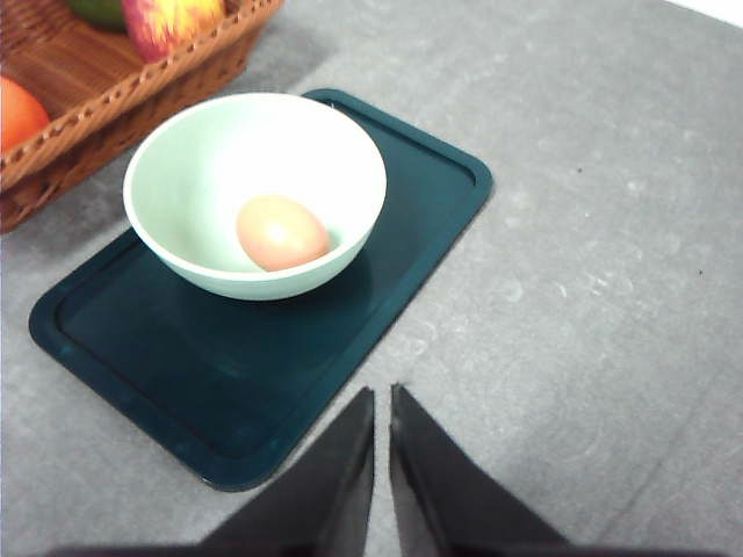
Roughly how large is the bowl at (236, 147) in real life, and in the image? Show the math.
True span ≈ 13.0 cm
Opposite edges: (147, 138), (362, 245)
Span in pixels = √((362 - 147)² + (245 - 138)²) = 240 px
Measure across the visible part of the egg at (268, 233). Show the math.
True span ≈ 4.3 cm
Opposite edges: (241, 242), (316, 218)
Span in pixels = √((316 - 241)² + (242 - 218)²) = 79 px
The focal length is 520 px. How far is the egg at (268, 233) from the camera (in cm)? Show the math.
Depth = focal length × true span / span in pixels = 520 × 4.3 / 79 = 28.3 cm
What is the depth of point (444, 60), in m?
0.45
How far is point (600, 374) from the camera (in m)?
0.30
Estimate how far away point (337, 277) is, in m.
0.31
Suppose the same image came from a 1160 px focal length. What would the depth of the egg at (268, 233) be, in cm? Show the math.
Depth = focal length × true span / span in pixels = 1160 × 4.3 / 79 = 63.1 cm
